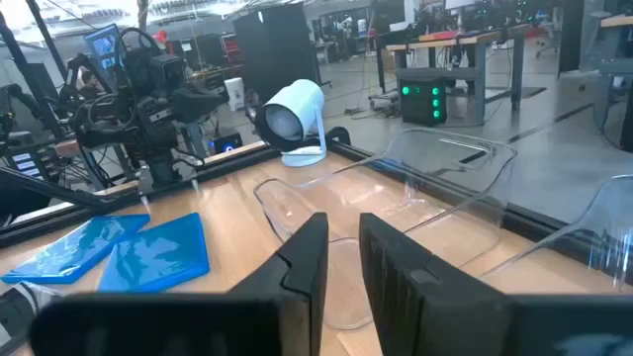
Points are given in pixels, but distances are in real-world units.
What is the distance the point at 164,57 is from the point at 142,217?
0.29m

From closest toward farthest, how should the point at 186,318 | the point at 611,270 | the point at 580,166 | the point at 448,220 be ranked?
the point at 186,318 < the point at 611,270 < the point at 448,220 < the point at 580,166

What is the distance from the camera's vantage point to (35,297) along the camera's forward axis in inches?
16.52

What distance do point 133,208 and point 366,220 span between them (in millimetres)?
692

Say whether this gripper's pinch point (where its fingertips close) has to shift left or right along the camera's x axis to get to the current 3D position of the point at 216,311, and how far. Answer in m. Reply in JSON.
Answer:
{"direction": "left", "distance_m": 0.022}

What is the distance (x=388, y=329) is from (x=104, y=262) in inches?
21.23

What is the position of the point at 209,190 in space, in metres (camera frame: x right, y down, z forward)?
(-0.231, 0.025, 0.686)

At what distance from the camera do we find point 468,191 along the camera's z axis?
44.7 cm

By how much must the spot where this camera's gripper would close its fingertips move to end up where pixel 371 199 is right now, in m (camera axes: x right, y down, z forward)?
(0.076, 0.015, 0.409)

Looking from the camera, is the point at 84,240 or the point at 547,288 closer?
the point at 547,288

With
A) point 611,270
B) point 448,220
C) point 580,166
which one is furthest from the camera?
point 580,166

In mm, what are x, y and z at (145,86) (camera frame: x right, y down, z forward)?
(-312, -167, 580)

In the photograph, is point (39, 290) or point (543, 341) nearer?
point (543, 341)

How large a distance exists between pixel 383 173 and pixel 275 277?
553 mm

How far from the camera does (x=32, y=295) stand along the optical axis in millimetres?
425

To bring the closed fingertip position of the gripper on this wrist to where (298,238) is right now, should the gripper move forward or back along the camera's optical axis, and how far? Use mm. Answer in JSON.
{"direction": "back", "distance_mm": 28}

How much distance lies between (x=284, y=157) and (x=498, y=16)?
354.9 centimetres

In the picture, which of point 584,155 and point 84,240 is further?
point 584,155

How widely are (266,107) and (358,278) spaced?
0.43 m

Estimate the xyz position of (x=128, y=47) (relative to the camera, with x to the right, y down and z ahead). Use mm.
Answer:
(-353, -243, 594)

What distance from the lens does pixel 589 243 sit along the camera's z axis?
315 millimetres

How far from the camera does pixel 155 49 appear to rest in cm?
58.0

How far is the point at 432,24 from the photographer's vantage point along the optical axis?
341.8 cm

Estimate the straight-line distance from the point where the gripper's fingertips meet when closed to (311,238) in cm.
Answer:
2.9

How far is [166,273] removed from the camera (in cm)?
41.0

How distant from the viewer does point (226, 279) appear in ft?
1.29

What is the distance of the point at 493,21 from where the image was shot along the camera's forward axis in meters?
3.28
